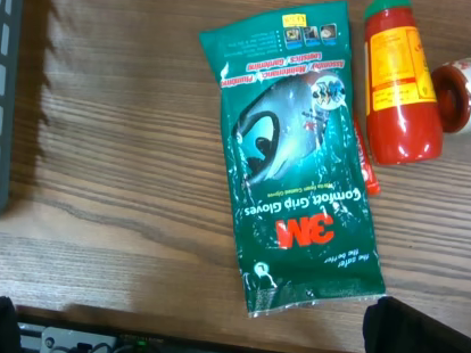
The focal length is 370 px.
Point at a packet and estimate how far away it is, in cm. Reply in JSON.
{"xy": [279, 55], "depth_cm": 34.0}
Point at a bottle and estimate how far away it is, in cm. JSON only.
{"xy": [403, 111], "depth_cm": 32.1}
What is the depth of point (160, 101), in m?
0.379
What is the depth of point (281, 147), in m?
0.357
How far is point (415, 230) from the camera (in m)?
0.384
